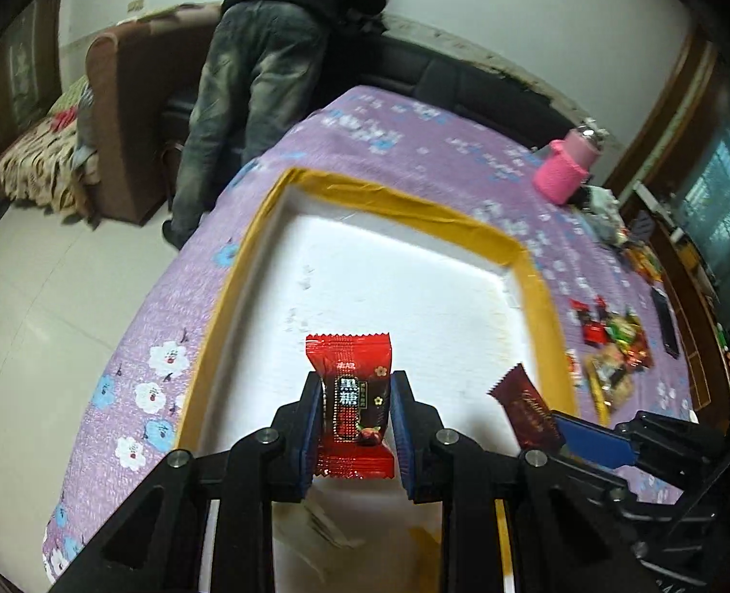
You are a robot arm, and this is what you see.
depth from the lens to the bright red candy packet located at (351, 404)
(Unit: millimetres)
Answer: approximately 108 millimetres
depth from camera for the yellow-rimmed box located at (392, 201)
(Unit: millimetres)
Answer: approximately 225 millimetres
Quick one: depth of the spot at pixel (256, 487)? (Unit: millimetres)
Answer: approximately 55 millimetres
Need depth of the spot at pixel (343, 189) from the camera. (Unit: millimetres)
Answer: approximately 217 millimetres
